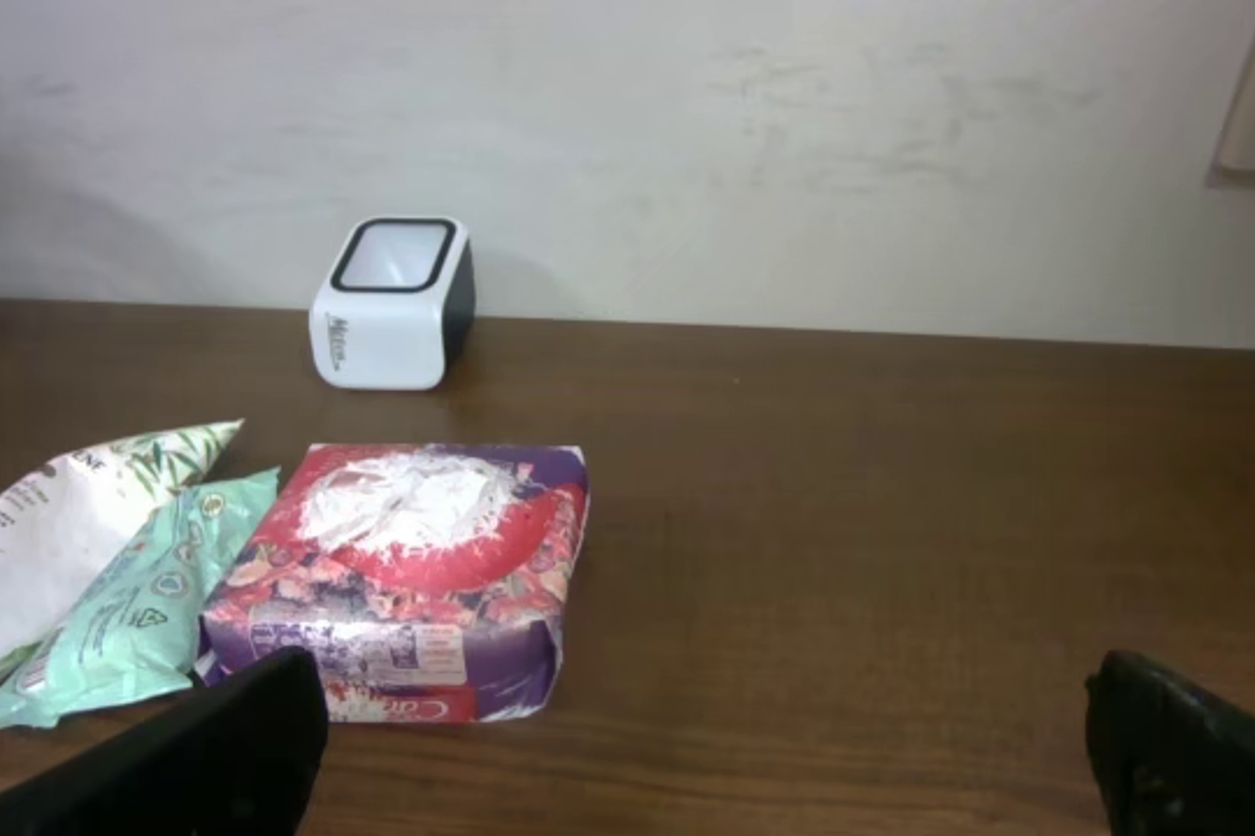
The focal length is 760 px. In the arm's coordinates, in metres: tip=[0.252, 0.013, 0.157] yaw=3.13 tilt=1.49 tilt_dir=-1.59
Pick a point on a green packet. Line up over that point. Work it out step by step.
Green packet: at (115, 658)
Where the gripper would land: below the image
Offset right in the image ~ -0.211 m
Offset up in the image ~ 0.128 m
Image right, in the arm's axes = (cos(yaw), sin(yaw)) = (cos(3.13), sin(3.13)) = (-1.000, 0.012)
Image up, in the arm's axes = (-sin(yaw), cos(yaw)) = (-0.012, -1.000)
Move = offset right * image right + offset up * image up = -0.211 * (-1.000, 0.012) + 0.128 * (-0.012, -1.000) = (0.209, -0.131) m
Goal = tip + move = (0.252, 0.013) + (0.209, -0.131) = (0.461, -0.118) m
Distance to move = sqrt(0.209**2 + (-0.131)**2) = 0.247 m
Lined up before moving (within 0.02 m)? 0.247 >= 0.02, so no
